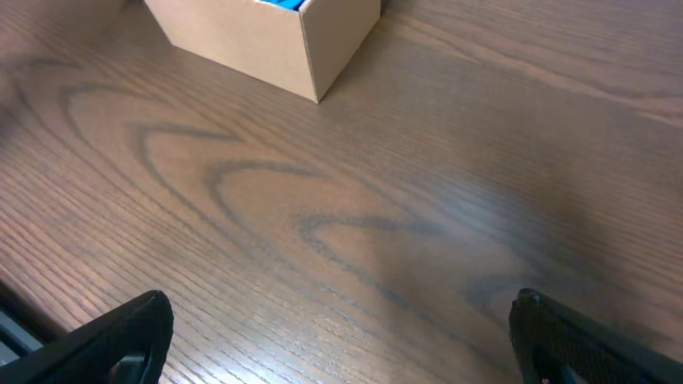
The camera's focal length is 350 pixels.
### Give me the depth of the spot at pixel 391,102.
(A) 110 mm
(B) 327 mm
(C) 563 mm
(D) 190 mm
B

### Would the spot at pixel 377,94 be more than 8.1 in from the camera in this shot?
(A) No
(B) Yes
B

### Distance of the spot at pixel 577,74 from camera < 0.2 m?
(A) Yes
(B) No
B

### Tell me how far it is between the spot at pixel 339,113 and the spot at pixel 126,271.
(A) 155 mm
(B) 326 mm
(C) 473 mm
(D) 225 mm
D

